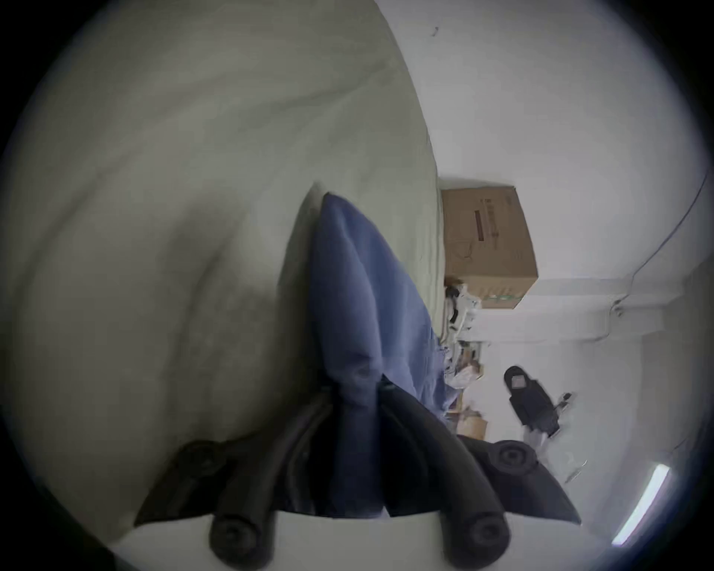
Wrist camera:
In this image, the depth of the point at (478, 267) is roughly 0.92 metres.
For the point at (485, 374) versus the point at (411, 118), closer to the camera is the point at (411, 118).
Comparing the point at (495, 343) with the point at (466, 216), the object at greater depth is the point at (495, 343).
The distance from the camera to the point at (511, 359) comes out to 2.51 metres.
